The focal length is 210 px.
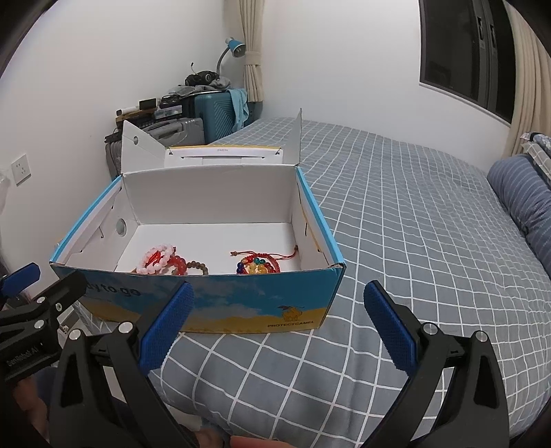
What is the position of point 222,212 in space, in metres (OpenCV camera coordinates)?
(-0.109, -0.024, 0.387)

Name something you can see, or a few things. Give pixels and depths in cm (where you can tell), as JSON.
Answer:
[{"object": "brown bead bracelet", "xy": [200, 267]}, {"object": "striped pillow", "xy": [523, 193]}, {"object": "red bead bracelet", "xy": [177, 264]}, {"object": "pink bead bracelet", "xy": [157, 258]}, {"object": "bed", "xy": [413, 224], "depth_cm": 44.4}, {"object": "open cardboard box", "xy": [241, 307], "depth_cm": 19.1}]

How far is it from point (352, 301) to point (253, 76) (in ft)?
4.202

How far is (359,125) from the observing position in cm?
110.1

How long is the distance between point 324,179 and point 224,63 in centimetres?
117.2

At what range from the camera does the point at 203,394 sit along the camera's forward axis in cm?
16.0

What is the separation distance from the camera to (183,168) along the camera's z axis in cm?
32.6

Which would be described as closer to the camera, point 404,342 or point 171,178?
point 404,342

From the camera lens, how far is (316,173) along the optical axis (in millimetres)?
672

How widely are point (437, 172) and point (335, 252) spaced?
951mm

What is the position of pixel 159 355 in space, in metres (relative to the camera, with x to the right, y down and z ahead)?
(-0.049, 0.052, 0.063)

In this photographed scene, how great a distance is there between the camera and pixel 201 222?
0.395 meters

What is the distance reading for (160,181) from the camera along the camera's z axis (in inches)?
13.09

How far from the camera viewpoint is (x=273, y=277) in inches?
6.58

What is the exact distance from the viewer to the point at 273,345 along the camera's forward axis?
0.707ft

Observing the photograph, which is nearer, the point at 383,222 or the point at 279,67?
the point at 383,222

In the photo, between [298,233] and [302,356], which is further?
[298,233]

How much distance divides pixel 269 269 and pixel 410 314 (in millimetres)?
247
